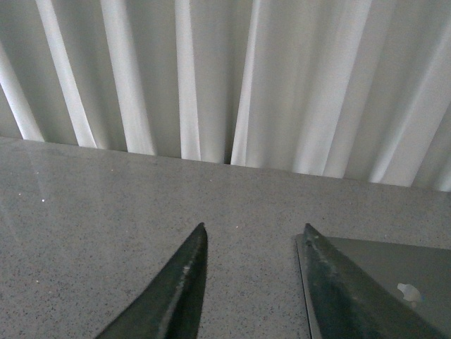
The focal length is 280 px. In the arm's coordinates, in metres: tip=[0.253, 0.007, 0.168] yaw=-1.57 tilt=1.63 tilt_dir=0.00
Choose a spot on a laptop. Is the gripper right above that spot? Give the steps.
Laptop: pixel (394, 271)
Where the gripper would land: below the picture
Error right in the picture ≈ 0.264 m
Error up in the picture ≈ 0.236 m
Picture right, in the arm's axes = (cos(yaw), sin(yaw)) = (cos(-1.57), sin(-1.57)) = (0.001, -1.000)
Picture up, in the arm's axes = (-sin(yaw), cos(yaw)) = (1.000, 0.001)
Move = error right · picture right + error up · picture up = 0.264 · (0.001, -1.000) + 0.236 · (1.000, 0.001) = (0.236, -0.264) m
Goal = tip + move = (0.253, 0.007) + (0.236, -0.264) = (0.489, -0.257) m
Distance to move = √(0.236² + (-0.264)²) = 0.354 m
Lined up (within 0.02 m)? 0.354 ≥ 0.02, so no
